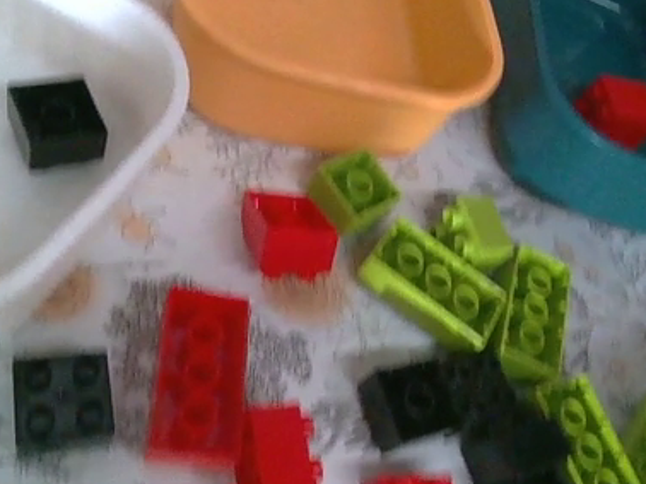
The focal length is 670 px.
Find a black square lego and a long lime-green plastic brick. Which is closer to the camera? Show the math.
Black square lego: pixel (57, 122), depth ≈ 26.8 cm
Long lime-green plastic brick: pixel (409, 267), depth ≈ 30.9 cm
Comparison: 26.8 < 30.9
Closer: black square lego
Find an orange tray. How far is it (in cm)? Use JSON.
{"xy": [334, 23], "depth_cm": 39.2}
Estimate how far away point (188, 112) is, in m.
0.327
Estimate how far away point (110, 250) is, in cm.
27.9
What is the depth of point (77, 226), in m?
0.208
